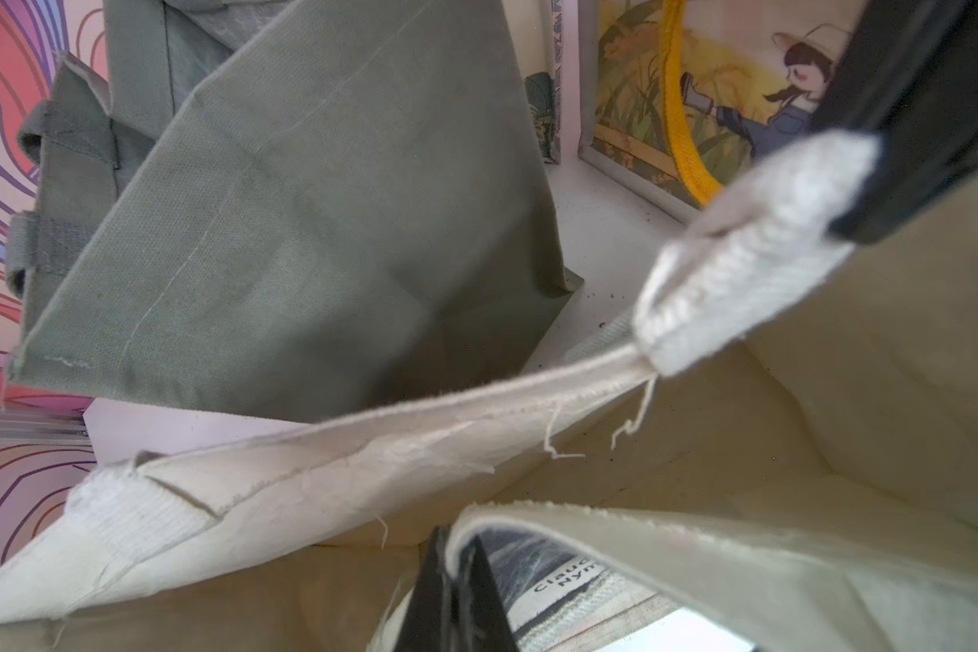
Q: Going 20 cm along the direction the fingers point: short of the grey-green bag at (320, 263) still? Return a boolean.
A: False
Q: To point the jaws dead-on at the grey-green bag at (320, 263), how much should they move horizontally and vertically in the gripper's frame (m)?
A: left 0.061 / up 0.033
